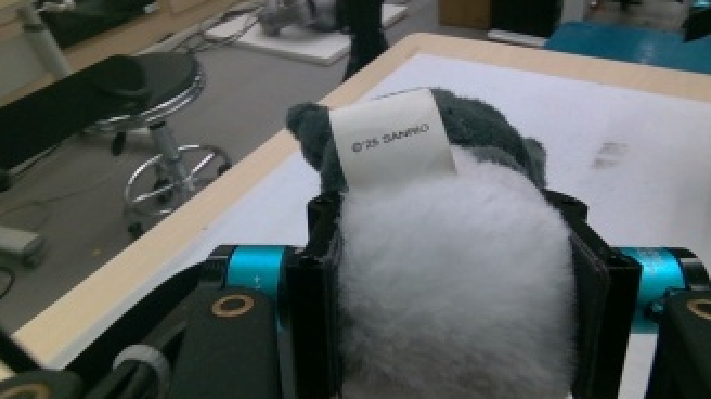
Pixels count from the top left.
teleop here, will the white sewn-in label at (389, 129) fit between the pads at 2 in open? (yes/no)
yes

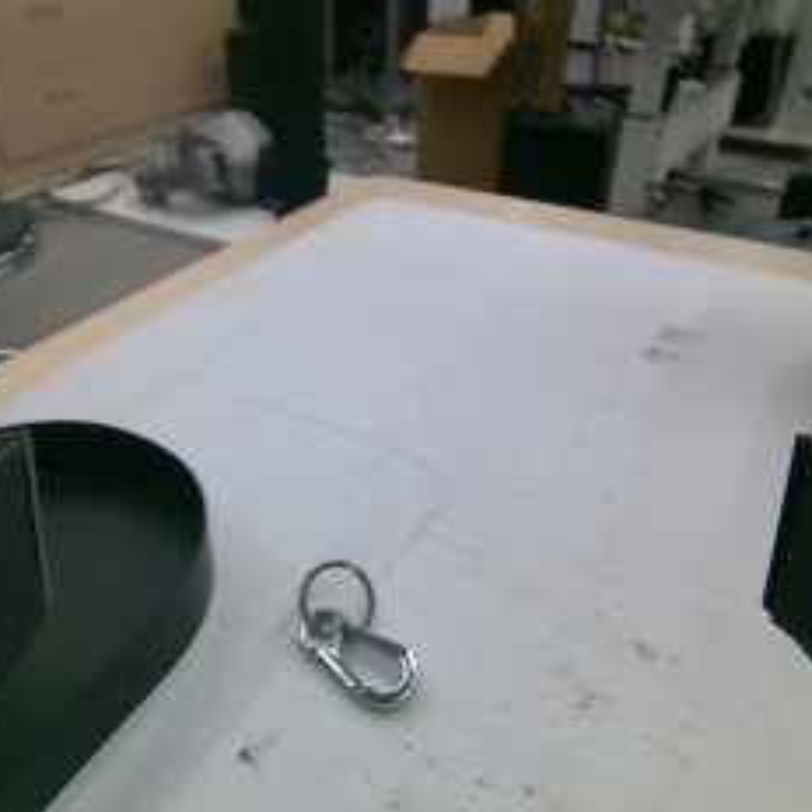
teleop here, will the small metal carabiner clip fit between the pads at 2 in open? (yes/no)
yes

